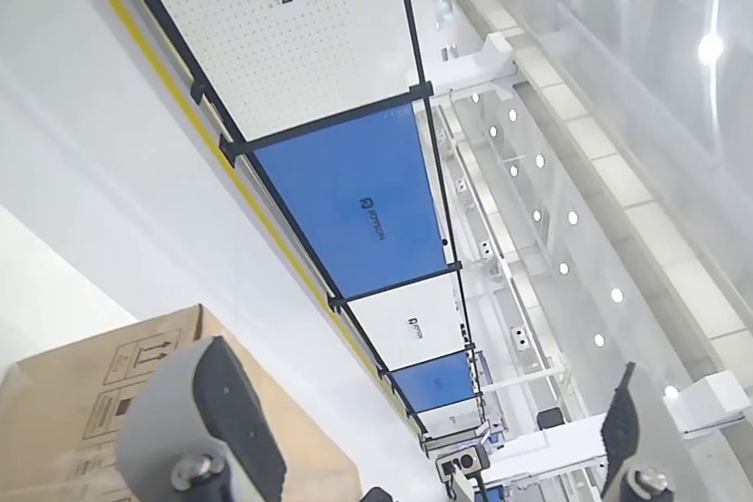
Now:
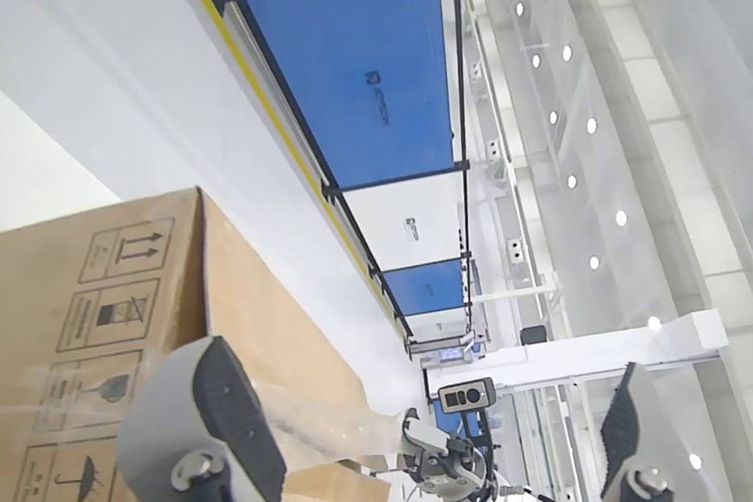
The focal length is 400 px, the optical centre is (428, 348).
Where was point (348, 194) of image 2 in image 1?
[352, 303]
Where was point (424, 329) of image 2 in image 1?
[438, 424]
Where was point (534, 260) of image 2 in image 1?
[539, 345]
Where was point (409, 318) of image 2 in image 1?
[422, 414]
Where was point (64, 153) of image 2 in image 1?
[98, 289]
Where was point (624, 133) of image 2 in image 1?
[603, 221]
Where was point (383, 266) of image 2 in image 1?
[391, 366]
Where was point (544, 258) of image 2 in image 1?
[549, 342]
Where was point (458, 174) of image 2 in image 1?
[452, 274]
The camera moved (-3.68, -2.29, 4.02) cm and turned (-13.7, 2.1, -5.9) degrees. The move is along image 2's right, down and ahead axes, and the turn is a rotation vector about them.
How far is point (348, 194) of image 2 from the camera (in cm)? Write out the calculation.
Same point in image 1: (352, 303)
Lens distortion: small
Corrected for the turn = (352, 303) rotated by (13.7, -2.1, 5.9) degrees = (342, 192)
Parallax in x = 342 - 348 = -6 px, too small to triangulate
Depth: about 300.1 cm
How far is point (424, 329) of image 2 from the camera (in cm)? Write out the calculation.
Same point in image 1: (438, 424)
Lens distortion: small
Corrected for the turn = (438, 424) rotated by (13.7, -2.1, 5.9) degrees = (420, 327)
Parallax in x = 420 - 424 = -4 px, too small to triangulate
Depth: about 537.8 cm
